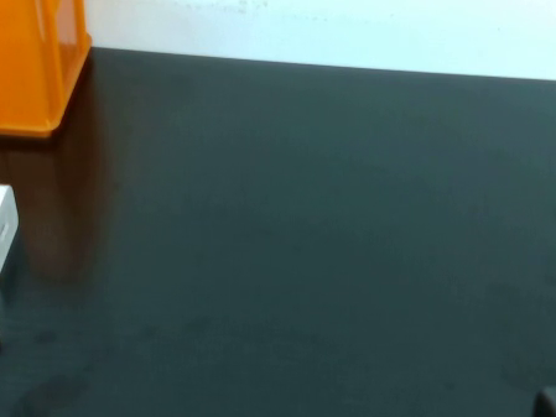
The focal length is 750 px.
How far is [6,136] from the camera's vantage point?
1.602 ft

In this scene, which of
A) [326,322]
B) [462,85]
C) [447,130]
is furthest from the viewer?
[462,85]

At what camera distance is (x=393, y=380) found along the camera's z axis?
360 mm

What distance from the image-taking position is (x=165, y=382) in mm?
347

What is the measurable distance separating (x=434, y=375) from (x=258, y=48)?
32.9 cm

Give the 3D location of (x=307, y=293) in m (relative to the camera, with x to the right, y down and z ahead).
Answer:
(0.016, 0.046, 0.402)

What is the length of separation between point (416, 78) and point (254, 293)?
0.933ft

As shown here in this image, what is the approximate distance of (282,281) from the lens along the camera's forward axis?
408mm

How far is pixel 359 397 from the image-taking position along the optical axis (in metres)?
0.350

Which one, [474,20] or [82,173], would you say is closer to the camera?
[82,173]

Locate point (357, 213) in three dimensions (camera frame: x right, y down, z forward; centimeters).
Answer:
(4.9, 0.3, 46.2)

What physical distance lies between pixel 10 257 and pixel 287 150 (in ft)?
0.639

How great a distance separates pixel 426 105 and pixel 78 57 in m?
0.257

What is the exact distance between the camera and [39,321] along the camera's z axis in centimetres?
37.0

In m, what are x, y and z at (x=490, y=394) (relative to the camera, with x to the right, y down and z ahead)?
(0.103, 0.090, 0.359)

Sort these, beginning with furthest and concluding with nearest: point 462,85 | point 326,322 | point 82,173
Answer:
point 462,85, point 82,173, point 326,322

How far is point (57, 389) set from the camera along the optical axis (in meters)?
0.339

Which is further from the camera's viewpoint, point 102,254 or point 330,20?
point 330,20

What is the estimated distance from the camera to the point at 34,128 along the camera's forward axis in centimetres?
48.5

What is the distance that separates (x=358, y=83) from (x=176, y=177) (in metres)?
0.190

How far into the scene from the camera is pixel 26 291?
0.384m

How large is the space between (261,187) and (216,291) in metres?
0.098

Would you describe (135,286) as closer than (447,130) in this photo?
Yes
